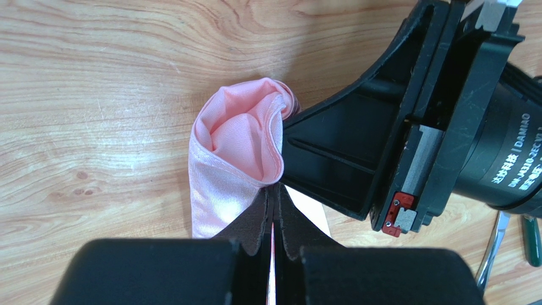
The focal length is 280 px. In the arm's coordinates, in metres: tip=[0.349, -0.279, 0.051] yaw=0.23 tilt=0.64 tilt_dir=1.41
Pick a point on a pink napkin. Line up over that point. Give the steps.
Pink napkin: pixel (232, 149)
Where the gripper would land: (257, 166)
Gap right in the picture ≈ -0.020 m
Gap up in the picture ≈ 0.021 m
Picture right, in the arm's axes = (cos(yaw), sin(yaw)) = (cos(0.23), sin(0.23)) = (0.974, 0.228)
Picture up, in the arm's axes = (-sin(yaw), cos(yaw)) = (-0.228, 0.974)
Move = gap right × picture right + gap up × picture up = -0.020 × (0.974, 0.228) + 0.021 × (-0.228, 0.974) = (-0.024, 0.016) m
New position = tip + move = (0.349, -0.279) + (-0.024, 0.016) = (0.325, -0.263) m
Length of the move = √((-0.024)² + 0.016²) = 0.029 m
Lined up to begin with (within 0.02 m)? 0.029 ≥ 0.02, so no
